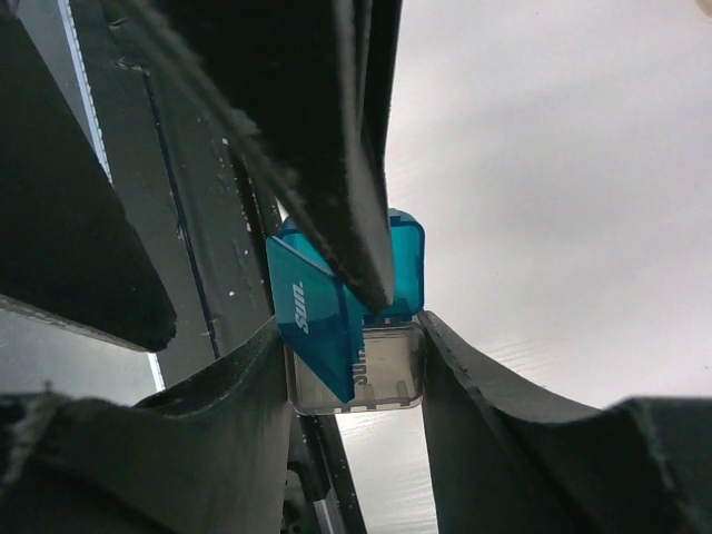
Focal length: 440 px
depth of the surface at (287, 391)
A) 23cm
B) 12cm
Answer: B
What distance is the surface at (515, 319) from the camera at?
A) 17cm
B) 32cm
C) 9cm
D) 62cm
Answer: B
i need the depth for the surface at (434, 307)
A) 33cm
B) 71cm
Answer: A
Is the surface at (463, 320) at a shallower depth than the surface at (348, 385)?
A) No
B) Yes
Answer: A
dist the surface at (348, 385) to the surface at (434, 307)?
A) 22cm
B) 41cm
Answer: A
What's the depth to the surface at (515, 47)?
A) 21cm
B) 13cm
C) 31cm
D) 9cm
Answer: C
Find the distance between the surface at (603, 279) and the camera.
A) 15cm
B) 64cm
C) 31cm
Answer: C
